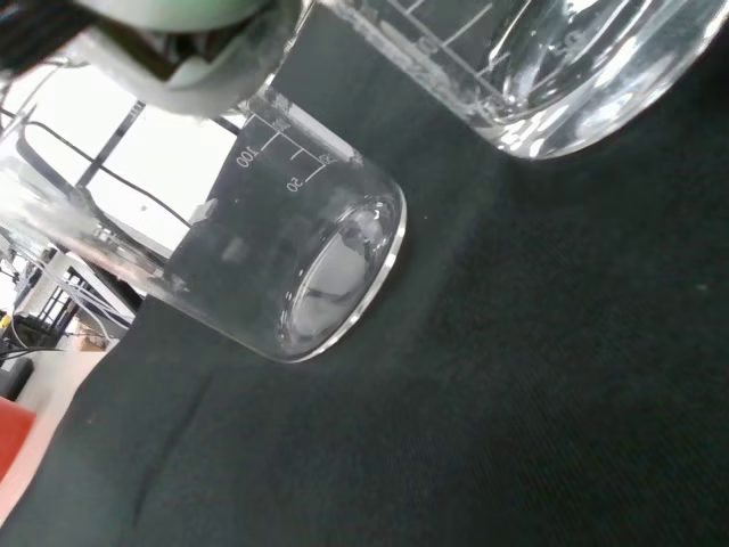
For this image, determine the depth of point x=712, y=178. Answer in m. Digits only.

0.107

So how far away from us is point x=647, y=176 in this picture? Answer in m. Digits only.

0.119

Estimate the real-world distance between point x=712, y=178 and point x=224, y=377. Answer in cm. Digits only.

17.1

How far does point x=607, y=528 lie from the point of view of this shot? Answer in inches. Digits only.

3.4

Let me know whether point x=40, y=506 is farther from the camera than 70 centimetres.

no

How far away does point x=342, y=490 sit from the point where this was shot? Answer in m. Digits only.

0.140

